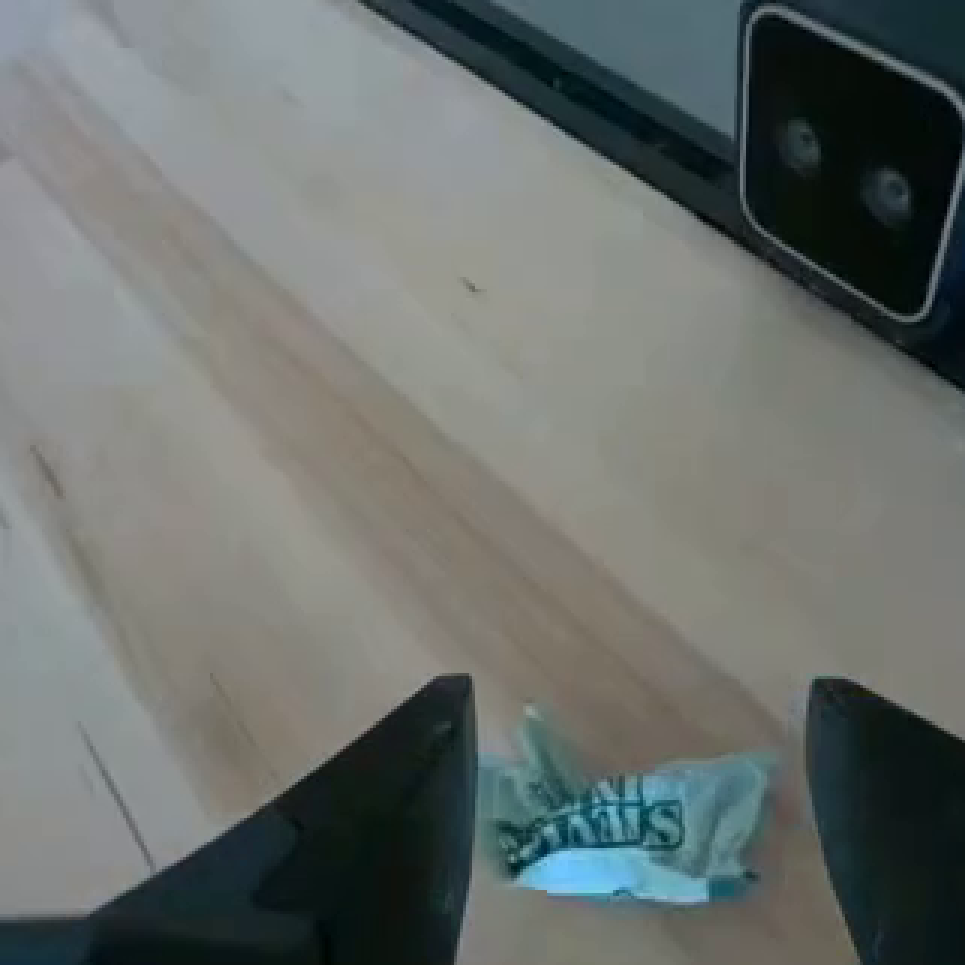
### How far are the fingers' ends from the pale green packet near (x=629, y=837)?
3.4 cm

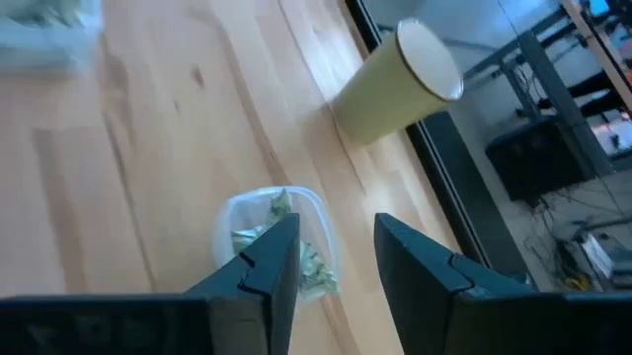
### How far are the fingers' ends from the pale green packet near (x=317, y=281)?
12.4 cm

